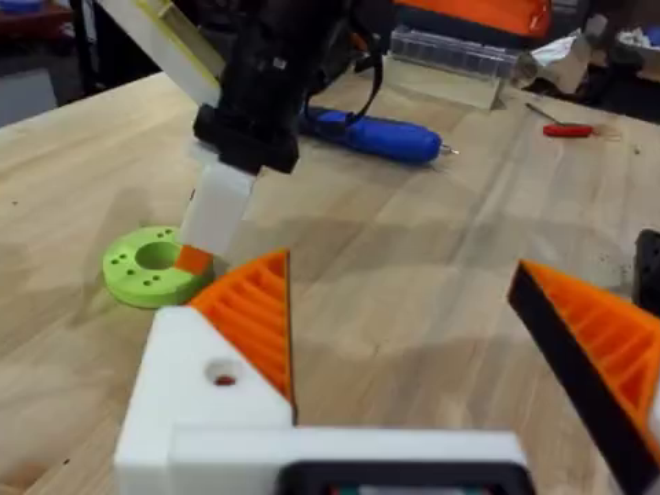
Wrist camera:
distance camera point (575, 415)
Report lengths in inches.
approx. 14.2 inches
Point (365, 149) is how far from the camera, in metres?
approx. 0.635 metres
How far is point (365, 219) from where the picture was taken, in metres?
approx. 0.527 metres
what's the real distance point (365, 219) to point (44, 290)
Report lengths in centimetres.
approx. 30.8 centimetres
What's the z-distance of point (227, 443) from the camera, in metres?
approx. 0.100 metres
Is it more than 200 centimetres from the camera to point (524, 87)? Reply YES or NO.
NO
